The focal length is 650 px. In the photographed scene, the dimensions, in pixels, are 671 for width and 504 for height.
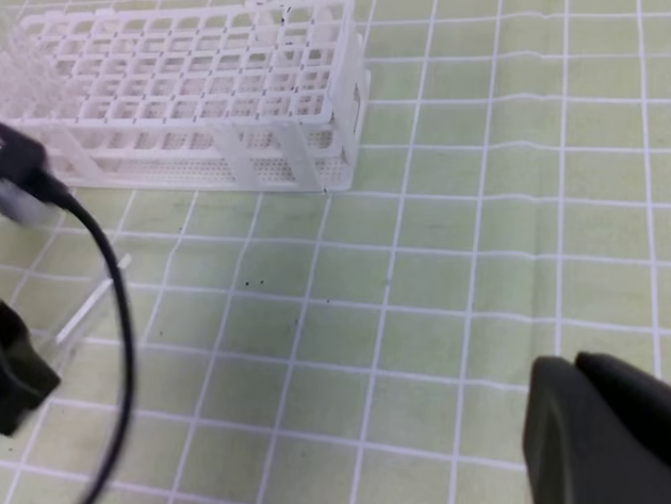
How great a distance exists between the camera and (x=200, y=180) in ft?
1.442

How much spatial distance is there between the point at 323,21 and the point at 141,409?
257mm

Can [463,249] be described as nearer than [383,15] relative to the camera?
Yes

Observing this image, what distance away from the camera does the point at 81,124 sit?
0.405 m

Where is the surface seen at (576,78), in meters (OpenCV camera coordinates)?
(0.157, -0.113, 0.431)

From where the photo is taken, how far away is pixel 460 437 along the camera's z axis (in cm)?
32.5

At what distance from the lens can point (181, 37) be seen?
43.5cm

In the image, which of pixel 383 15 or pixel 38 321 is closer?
pixel 38 321

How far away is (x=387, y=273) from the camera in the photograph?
1.253 ft

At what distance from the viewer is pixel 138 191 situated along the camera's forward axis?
1.484 feet

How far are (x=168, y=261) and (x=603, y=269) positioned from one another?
260mm

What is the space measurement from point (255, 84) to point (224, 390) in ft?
0.597

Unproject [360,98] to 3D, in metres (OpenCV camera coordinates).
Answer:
(0.017, -0.102, 0.435)

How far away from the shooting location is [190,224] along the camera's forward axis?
1.409 ft

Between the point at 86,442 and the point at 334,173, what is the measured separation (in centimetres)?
21.8

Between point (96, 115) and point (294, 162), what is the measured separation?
5.10 inches

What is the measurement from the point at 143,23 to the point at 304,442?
0.305m

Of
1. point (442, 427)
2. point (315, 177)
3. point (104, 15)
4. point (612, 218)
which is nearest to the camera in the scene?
point (442, 427)

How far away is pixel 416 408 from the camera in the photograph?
337 millimetres

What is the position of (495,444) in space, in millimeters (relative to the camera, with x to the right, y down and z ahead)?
(79, 95, 320)

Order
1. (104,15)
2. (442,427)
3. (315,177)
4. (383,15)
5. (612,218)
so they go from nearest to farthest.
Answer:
(442,427) < (612,218) < (315,177) < (104,15) < (383,15)

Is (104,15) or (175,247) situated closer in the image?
(175,247)

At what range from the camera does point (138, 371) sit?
0.379m
